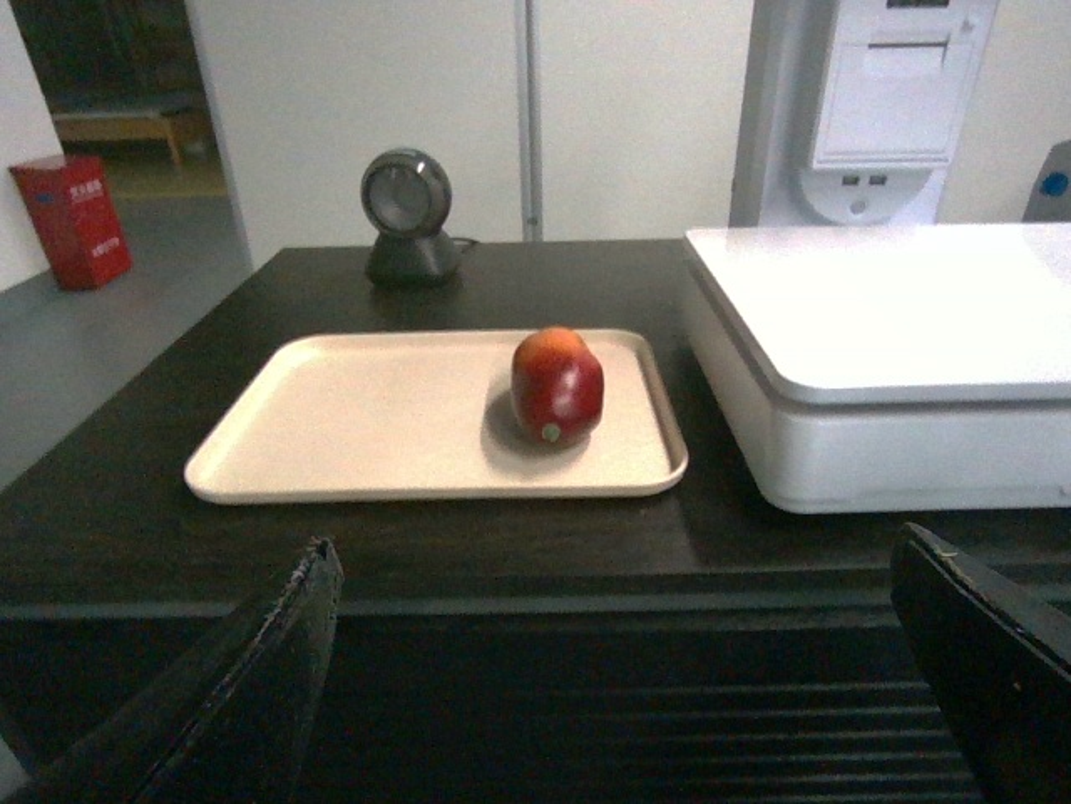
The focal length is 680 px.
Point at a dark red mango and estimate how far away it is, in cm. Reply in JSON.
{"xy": [556, 384], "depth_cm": 40.6}
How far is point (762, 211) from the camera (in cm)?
63.1
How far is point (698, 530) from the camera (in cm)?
36.5
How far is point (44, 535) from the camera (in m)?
0.37
